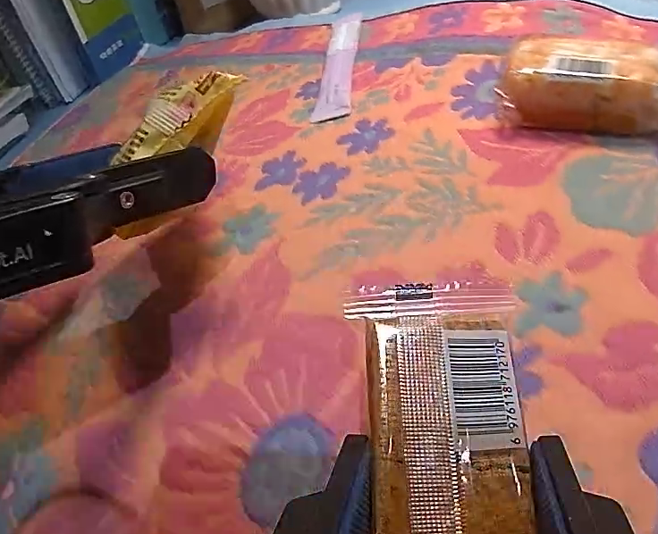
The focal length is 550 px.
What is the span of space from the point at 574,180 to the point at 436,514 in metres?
0.16

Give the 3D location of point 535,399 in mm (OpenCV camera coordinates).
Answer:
(59, 38, 146)

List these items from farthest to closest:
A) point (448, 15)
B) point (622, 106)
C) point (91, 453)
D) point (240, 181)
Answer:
point (448, 15) → point (240, 181) → point (622, 106) → point (91, 453)

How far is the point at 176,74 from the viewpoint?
0.45 meters

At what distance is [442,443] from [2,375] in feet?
0.74

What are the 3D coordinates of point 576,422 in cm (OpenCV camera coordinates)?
(6.8, 4.3, 13.6)

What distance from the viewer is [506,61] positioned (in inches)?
9.37

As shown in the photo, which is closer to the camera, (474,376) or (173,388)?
(474,376)

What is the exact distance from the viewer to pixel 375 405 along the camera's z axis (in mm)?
118

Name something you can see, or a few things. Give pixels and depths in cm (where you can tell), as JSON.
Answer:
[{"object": "orange-wrapped bun", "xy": [586, 85], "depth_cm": 21.0}, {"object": "clear-wrapped cracker bar", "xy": [442, 429]}]

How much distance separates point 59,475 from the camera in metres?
0.18

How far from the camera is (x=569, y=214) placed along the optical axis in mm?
196

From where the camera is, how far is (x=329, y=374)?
0.18m

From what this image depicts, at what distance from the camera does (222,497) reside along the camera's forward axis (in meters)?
0.15

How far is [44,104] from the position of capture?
0.60 m

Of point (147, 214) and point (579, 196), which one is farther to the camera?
point (579, 196)

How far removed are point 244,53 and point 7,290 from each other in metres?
0.36

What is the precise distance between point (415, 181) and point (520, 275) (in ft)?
0.24
